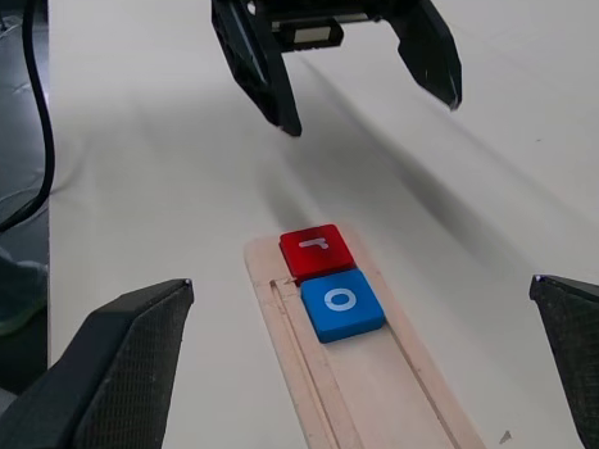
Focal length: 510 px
Distance of the point at <231, 62> from the lens in cm? Round it.
25 centimetres
What's the additional depth of the point at <258, 261> compared with the point at <545, 291> in cm? Round it.
16 centimetres
Judging from the image, how far is the point at <231, 62> from the point at <493, 240> in cm? Round it.
16 centimetres
